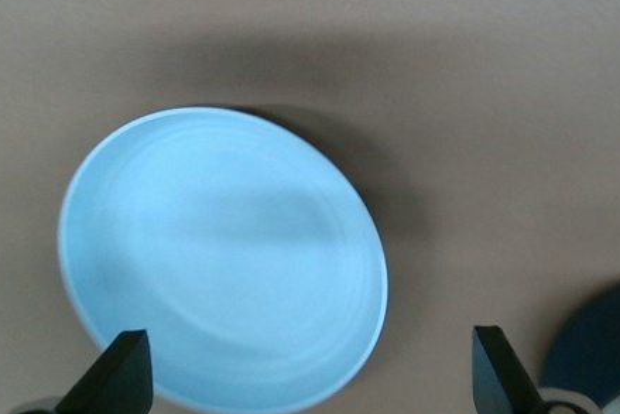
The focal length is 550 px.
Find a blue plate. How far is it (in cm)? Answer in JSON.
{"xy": [213, 235], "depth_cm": 33.9}
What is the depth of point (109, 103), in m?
0.33
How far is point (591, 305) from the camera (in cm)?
30.5
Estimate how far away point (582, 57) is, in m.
0.28
